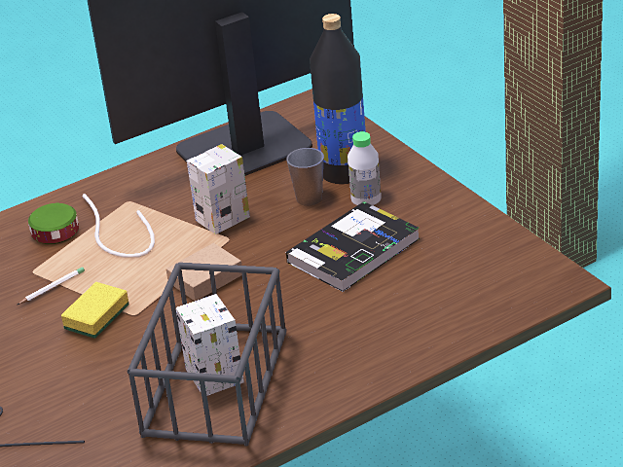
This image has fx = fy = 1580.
what is distance of the sponge @ (94, 309) to the camera
Use m. -> Its depth is about 2.54m.
what is distance of the point at (133, 64) to the camera
Use m. -> Its depth is about 2.75m.
what is distance of the pencil @ (53, 285) to the camera
Use m. -> Its depth is about 2.64m.
